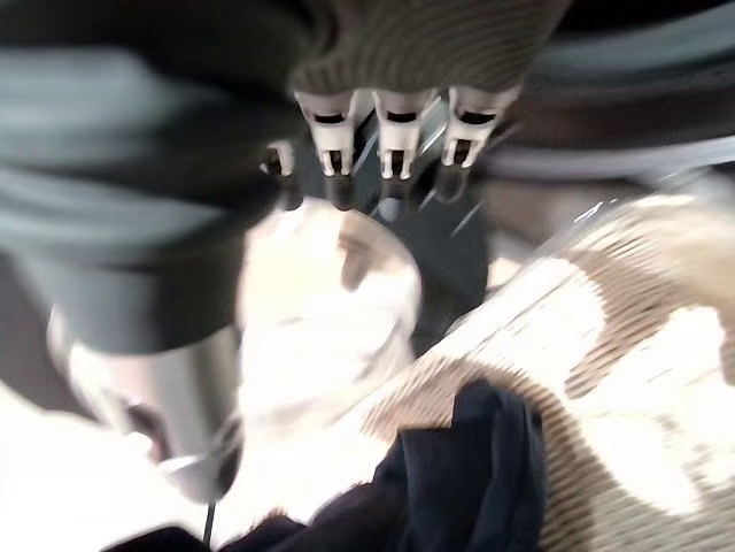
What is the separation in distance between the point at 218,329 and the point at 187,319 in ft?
0.039

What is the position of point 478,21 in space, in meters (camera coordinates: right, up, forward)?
(0.022, 0.046, 0.062)

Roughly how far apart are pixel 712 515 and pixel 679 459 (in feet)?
0.083

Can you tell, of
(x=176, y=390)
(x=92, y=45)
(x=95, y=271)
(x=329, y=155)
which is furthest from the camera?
(x=329, y=155)

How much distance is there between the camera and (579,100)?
0.211 meters

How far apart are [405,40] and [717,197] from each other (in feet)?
0.761

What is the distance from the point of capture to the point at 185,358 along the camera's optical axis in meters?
0.087

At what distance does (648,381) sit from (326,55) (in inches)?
8.43

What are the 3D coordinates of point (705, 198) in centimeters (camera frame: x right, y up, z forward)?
(19.3, 5.2, 19.5)

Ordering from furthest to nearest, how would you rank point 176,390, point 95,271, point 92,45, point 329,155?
point 329,155 → point 176,390 → point 95,271 → point 92,45

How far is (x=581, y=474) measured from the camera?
18.7 centimetres

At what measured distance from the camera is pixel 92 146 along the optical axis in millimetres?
48

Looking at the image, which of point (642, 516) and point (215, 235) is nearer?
point (215, 235)

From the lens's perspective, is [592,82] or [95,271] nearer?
[95,271]

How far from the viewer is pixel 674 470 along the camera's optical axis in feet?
0.563

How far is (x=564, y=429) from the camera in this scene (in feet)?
0.642

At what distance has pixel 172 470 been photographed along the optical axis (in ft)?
0.372

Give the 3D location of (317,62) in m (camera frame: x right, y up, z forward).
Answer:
(-0.006, 0.040, 0.064)

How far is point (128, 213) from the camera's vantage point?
57 mm

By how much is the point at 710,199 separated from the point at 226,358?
0.833 feet

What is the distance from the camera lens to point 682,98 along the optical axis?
0.195 meters

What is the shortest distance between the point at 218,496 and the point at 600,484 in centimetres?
18.2

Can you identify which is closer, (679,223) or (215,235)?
(215,235)
